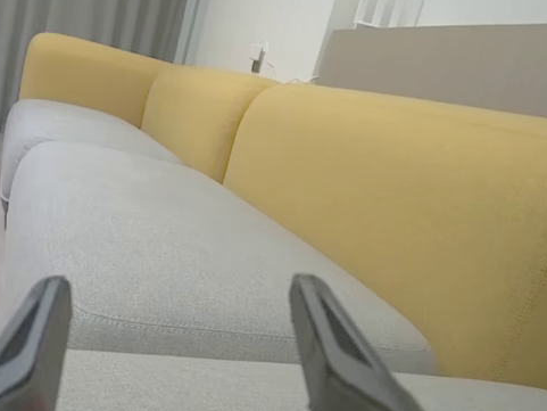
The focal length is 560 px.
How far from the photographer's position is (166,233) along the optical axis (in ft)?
2.663

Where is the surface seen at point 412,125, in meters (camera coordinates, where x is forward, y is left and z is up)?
(1.062, -0.243, 0.139)

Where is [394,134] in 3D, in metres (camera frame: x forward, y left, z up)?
(1.088, -0.217, 0.127)

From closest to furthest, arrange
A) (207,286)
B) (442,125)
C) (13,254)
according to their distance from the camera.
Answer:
(207,286) → (13,254) → (442,125)

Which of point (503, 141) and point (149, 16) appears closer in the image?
point (503, 141)

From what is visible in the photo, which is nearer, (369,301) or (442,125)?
(369,301)

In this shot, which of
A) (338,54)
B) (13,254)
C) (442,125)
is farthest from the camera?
(338,54)

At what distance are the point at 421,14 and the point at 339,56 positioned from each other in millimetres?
324

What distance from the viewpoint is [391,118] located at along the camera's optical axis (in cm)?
112.1

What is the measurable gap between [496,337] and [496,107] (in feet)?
2.139

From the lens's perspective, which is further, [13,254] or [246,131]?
[246,131]

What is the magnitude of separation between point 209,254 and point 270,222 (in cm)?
41.2

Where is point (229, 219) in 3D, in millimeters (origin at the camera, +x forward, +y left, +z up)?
(1062, 84, -27)

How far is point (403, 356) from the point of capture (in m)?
0.780

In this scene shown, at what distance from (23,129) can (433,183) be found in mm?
1374

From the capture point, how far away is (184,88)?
2167 mm

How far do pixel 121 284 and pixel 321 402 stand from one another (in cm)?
57.6

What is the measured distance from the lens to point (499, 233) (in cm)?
83.0

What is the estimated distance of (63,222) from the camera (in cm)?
79.8

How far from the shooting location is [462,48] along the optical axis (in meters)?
1.435

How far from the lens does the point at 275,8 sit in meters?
2.342

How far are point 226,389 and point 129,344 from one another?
229 mm

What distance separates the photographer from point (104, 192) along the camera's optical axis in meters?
0.978
